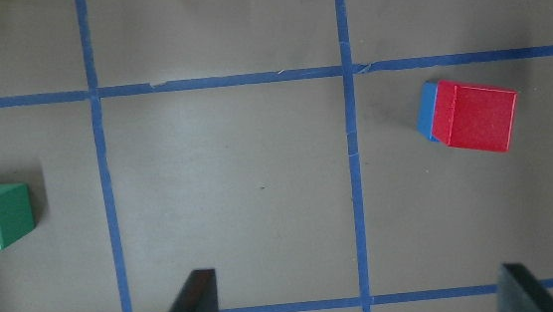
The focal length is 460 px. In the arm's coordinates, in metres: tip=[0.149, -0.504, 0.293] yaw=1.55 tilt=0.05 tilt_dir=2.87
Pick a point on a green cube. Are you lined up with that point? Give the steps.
Green cube: at (16, 216)
Going straight down, the gripper lands at: (330, 149)
Gap right in the picture: about -0.296 m
Gap up in the picture: about -0.052 m
Picture right, in the arm's axes = (cos(yaw), sin(yaw)) = (cos(1.55), sin(1.55)) = (0.021, 1.000)
Picture up, in the arm's axes = (-sin(yaw), cos(yaw)) = (-1.000, 0.021)
Move = gap right * picture right + gap up * picture up = -0.296 * (0.021, 1.000) + (-0.052) * (-1.000, 0.021) = (0.046, -0.297) m
Goal = tip + move = (0.149, -0.504) + (0.046, -0.297) = (0.195, -0.801) m
Length of the move = sqrt(0.046^2 + (-0.297)^2) = 0.301 m
Lined up (within 0.02 m)? 0.301 >= 0.02, so no
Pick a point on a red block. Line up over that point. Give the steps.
Red block: at (473, 115)
Going straight down, the gripper lands at: (330, 149)
Gap right in the picture: about 0.109 m
Gap up in the picture: about 0.037 m
Picture right, in the arm's axes = (cos(yaw), sin(yaw)) = (cos(1.55), sin(1.55)) = (0.021, 1.000)
Picture up, in the arm's axes = (-sin(yaw), cos(yaw)) = (-1.000, 0.021)
Move = gap right * picture right + gap up * picture up = 0.109 * (0.021, 1.000) + 0.037 * (-1.000, 0.021) = (-0.035, 0.110) m
Goal = tip + move = (0.149, -0.504) + (-0.035, 0.110) = (0.114, -0.394) m
Length of the move = sqrt((-0.035)^2 + 0.110^2) = 0.115 m
Lined up before moving (within 0.02 m)? 0.115 >= 0.02, so no
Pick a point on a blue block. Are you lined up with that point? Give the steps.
Blue block: at (430, 90)
Going straight down, the gripper lands at: (330, 149)
Gap right in the picture: about 0.092 m
Gap up in the picture: about 0.056 m
Picture right, in the arm's axes = (cos(yaw), sin(yaw)) = (cos(1.55), sin(1.55)) = (0.021, 1.000)
Picture up, in the arm's axes = (-sin(yaw), cos(yaw)) = (-1.000, 0.021)
Move = gap right * picture right + gap up * picture up = 0.092 * (0.021, 1.000) + 0.056 * (-1.000, 0.021) = (-0.054, 0.093) m
Goal = tip + move = (0.149, -0.504) + (-0.054, 0.093) = (0.095, -0.411) m
Length of the move = sqrt((-0.054)^2 + 0.093^2) = 0.108 m
Lined up (within 0.02 m)? 0.108 >= 0.02, so no
